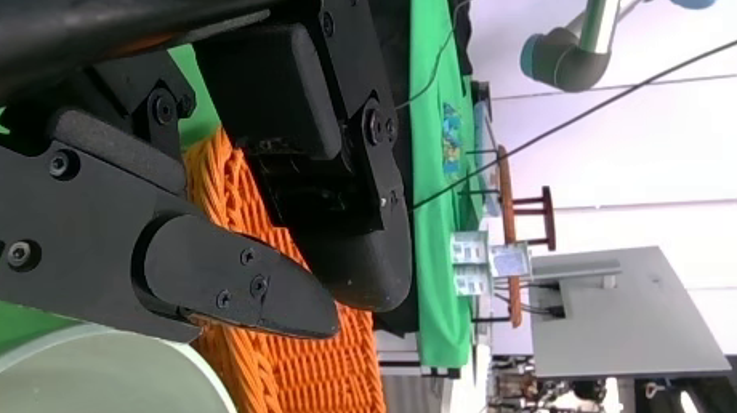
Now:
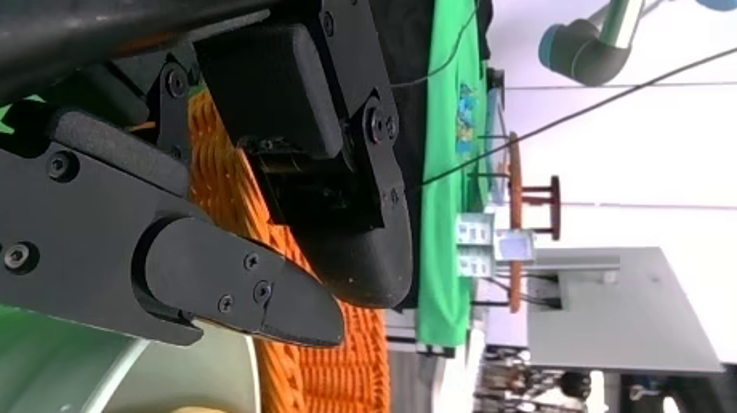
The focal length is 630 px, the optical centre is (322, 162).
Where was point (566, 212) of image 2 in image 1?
[560, 221]
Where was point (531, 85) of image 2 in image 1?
[517, 94]
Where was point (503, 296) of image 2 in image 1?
[505, 311]
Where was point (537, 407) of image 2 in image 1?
[553, 412]
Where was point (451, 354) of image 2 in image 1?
[456, 375]
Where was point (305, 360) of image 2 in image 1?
[300, 406]
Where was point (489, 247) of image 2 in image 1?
[485, 265]
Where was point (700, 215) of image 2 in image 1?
[696, 210]
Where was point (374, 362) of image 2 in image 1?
[370, 402]
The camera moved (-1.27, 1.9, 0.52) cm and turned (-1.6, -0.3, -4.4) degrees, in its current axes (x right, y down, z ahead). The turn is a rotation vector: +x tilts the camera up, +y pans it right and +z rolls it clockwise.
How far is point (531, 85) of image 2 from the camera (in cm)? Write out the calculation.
Same point in image 1: (517, 94)
Lens distortion: small
Without the rotation = (517, 94) rotated by (1.6, 0.3, 4.4) degrees = (527, 91)
Disparity in y = 91 - 85 = 6 px, too small to triangulate
Estimated depth ≈ 196.6 cm
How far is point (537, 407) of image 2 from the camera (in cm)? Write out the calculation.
Same point in image 1: (553, 412)
Lens distortion: small
Without the rotation = (553, 412) rotated by (1.6, 0.3, 4.4) degrees = (535, 409)
Disparity in x = 535 - 537 = -2 px, too small to triangulate
Estimated depth ≈ 513.7 cm
